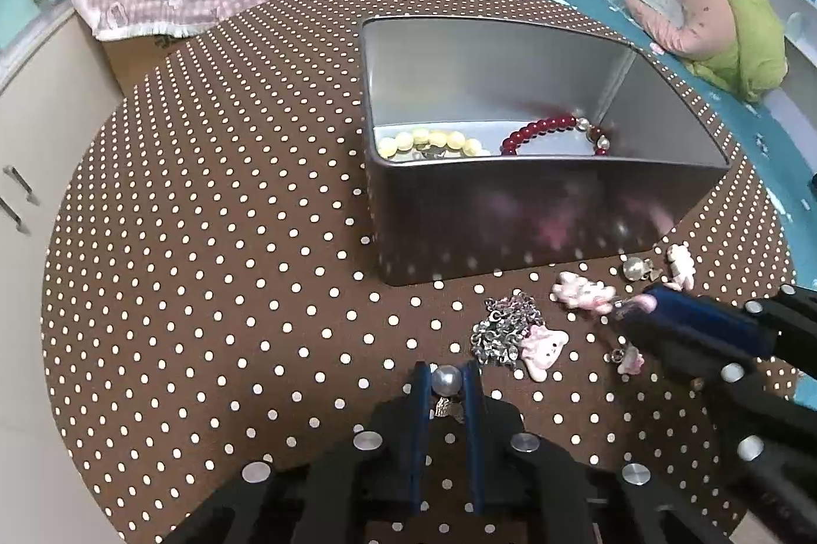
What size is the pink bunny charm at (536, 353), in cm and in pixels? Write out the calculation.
Physical size ≈ 1.9 cm
Endpoints: (527, 370), (551, 329)
Size in pixels = sqrt((551 - 527)^2 + (370 - 329)^2) = 48 px
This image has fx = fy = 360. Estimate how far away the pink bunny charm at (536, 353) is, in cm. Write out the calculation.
Depth = focal length * physical size / size in pixels = 360 * 1.9 / 48 = 14.2 cm
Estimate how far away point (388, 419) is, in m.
0.091
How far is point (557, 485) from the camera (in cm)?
6.4
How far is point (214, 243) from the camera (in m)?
0.143
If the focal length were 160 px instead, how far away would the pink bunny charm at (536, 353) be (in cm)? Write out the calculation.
Depth = focal length * physical size / size in pixels = 160 * 1.9 / 48 = 6.3 cm
